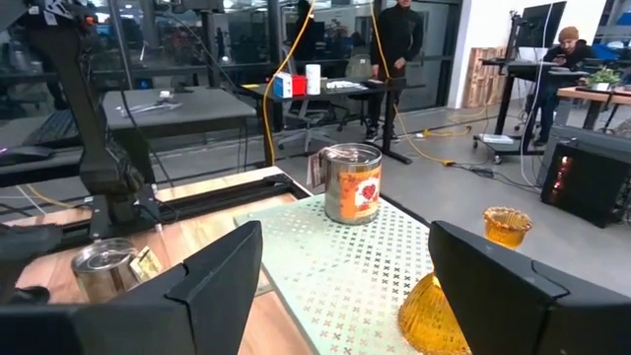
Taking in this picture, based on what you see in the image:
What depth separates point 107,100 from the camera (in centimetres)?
115.3

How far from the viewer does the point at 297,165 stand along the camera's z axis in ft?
10.411

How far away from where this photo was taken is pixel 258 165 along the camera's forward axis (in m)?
3.172

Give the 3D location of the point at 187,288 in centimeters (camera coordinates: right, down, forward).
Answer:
(-2.6, 2.2, 6.2)

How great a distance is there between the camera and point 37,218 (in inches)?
27.51

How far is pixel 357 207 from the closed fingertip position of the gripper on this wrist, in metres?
0.314

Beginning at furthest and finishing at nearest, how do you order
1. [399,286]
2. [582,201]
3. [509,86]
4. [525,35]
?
[509,86], [525,35], [582,201], [399,286]

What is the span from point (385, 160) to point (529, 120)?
1.390 metres

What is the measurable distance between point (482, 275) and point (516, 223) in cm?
23.3

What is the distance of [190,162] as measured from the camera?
3313 mm

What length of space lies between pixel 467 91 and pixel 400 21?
8.651ft

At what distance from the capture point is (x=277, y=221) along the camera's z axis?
44.1cm

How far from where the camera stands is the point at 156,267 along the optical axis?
18.88 inches

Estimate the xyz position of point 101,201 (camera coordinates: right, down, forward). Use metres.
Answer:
(-0.493, 0.054, 0.707)

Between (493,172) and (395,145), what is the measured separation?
110.9cm

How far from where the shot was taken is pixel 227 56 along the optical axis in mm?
3587

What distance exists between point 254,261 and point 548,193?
298.0 centimetres

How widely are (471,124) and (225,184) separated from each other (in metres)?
4.334

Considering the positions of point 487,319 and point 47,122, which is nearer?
point 487,319

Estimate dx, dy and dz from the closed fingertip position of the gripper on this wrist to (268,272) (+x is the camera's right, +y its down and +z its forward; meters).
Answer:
(-0.068, 0.084, 0.237)

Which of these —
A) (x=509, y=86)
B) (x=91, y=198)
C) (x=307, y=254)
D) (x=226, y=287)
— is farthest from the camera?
(x=509, y=86)

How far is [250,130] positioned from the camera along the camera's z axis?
3.687 meters

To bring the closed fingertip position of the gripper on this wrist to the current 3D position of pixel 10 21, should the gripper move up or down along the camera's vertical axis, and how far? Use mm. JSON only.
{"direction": "up", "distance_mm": 209}

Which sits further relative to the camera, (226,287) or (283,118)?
(283,118)

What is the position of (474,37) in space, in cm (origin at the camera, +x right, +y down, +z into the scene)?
(227.4, -208.1, 472.8)

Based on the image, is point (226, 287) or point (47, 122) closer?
point (226, 287)

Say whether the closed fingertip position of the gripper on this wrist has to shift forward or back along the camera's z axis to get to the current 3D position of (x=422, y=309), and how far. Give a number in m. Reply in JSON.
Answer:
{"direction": "forward", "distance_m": 0.155}
